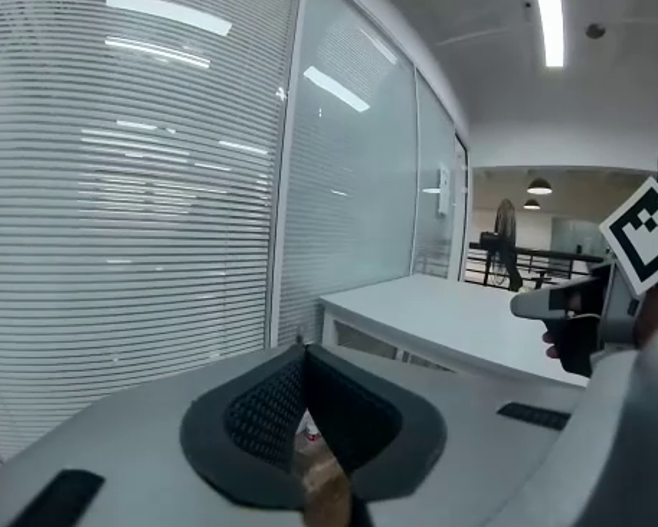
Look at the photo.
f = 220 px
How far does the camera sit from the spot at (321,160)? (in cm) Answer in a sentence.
The depth of the spot at (321,160) is 78.5 cm.
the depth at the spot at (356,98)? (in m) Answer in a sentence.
The distance from the camera to the spot at (356,98) is 0.864 m.
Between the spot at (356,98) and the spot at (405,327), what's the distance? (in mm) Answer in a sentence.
The distance separating the spot at (356,98) and the spot at (405,327) is roughly 1004 mm.
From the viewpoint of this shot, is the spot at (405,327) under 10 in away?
nope
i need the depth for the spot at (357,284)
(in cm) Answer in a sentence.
Seen from the camera, the spot at (357,284) lies at a depth of 106.1 cm.
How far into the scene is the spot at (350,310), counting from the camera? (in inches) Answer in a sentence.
Measured from the camera, the spot at (350,310) is 30.1 in away.
